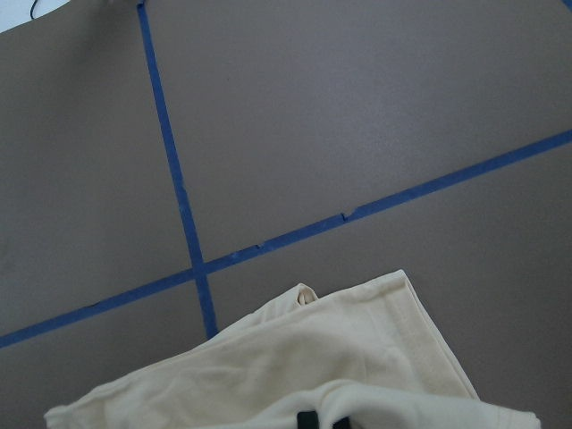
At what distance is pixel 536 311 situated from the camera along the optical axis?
0.283 meters

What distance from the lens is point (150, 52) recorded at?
460 mm

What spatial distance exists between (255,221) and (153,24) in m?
0.288

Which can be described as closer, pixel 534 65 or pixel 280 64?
pixel 534 65

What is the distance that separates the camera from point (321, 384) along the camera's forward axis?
27.8cm

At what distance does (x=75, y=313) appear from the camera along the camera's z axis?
13.66 inches

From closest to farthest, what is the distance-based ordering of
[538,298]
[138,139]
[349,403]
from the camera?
[349,403] < [538,298] < [138,139]

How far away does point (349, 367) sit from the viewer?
282 mm

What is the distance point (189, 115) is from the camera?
41.1cm

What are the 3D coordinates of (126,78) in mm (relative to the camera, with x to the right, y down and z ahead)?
(-175, -147, 450)

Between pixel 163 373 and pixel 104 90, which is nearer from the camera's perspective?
pixel 163 373

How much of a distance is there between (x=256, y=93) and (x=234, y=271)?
181 millimetres

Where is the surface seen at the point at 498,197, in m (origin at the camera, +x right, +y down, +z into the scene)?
(0.163, -0.012, 0.319)

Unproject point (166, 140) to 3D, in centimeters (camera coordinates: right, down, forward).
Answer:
(-11.8, -7.1, 40.4)

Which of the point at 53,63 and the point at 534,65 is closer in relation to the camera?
the point at 534,65

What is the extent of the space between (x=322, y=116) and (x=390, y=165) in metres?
0.080

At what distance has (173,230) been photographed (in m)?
0.362

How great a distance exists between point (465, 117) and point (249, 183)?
19.4cm

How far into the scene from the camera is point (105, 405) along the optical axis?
11.81 inches

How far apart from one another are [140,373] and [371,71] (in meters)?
0.326

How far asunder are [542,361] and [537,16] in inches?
12.13

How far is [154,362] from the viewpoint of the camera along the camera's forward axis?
1.040 feet

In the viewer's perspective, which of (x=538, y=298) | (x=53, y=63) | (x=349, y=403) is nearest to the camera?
(x=349, y=403)
